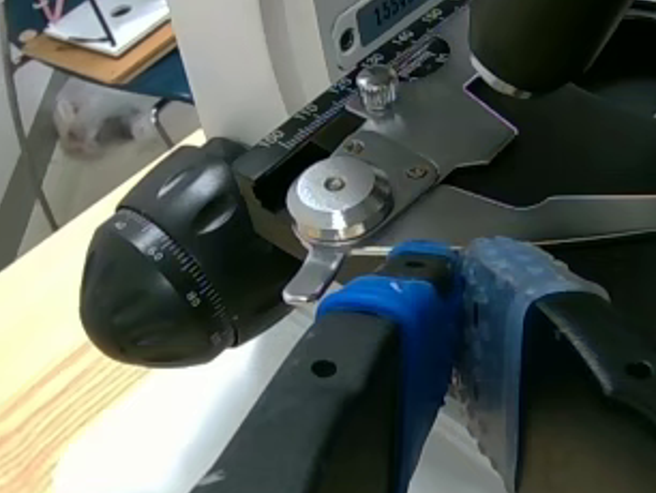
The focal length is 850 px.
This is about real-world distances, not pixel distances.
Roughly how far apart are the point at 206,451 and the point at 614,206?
176 millimetres

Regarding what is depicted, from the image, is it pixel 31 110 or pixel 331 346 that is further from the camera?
pixel 31 110

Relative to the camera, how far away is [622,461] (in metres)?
0.083

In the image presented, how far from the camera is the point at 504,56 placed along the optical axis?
5.60 inches

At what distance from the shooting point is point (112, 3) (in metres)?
1.169

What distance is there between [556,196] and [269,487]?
0.085 meters

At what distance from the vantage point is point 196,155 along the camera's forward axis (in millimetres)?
222

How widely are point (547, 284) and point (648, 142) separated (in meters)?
0.053

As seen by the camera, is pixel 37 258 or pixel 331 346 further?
pixel 37 258

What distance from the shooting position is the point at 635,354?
90 mm

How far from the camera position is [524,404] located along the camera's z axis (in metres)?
0.109

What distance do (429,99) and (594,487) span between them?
91 mm

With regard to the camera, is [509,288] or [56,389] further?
[56,389]

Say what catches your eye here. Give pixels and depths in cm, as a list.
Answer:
- slide clip (549, 206): 13.9 cm

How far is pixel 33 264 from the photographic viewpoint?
0.434 metres

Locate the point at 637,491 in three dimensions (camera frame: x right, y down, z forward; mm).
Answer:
(31, 24, 81)

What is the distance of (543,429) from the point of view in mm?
103

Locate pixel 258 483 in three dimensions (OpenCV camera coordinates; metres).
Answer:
(-0.006, 0.021, 0.074)
